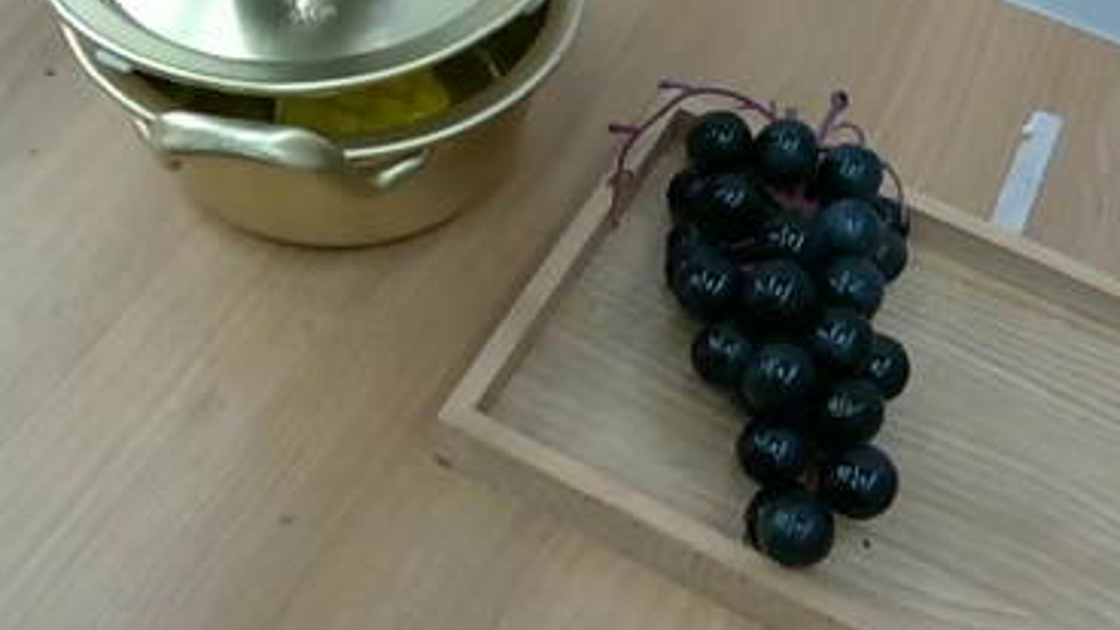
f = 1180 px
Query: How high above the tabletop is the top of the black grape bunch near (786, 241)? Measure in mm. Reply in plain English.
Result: Its top is 59 millimeters up.
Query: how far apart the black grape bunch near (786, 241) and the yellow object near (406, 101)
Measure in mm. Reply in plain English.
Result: 119 millimeters or so.
